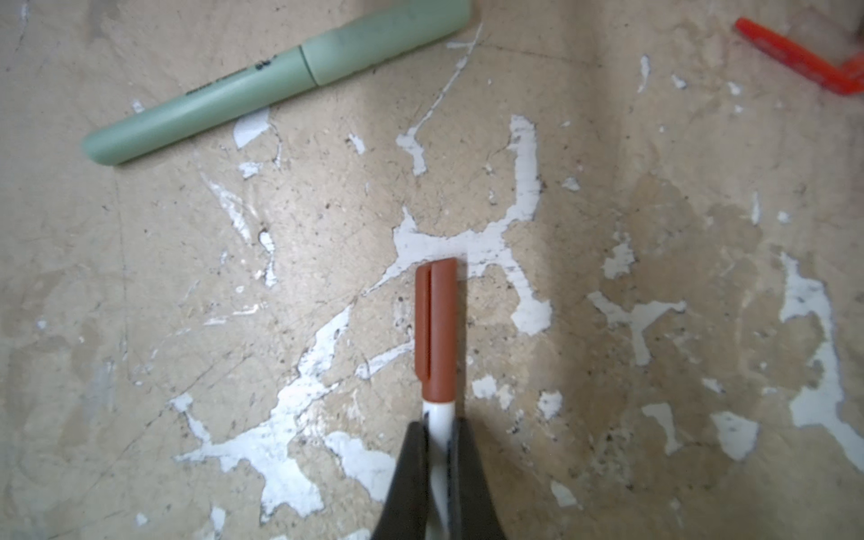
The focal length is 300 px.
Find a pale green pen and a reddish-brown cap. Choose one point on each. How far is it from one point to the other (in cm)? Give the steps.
Pale green pen: at (394, 30), depth ≈ 10.2 cm
Reddish-brown cap: at (436, 302), depth ≈ 9.1 cm
Difference across the image ≈ 8.5 cm
Depth difference = 10.2 - 9.1 = 1.1 cm
Straight-line distance = √(difference across the image² + depth difference²) = √(8.5² + 1.1²) = 8.6 cm
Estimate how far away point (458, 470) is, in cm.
7.4
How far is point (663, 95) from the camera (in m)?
0.109
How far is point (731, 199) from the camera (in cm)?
10.5
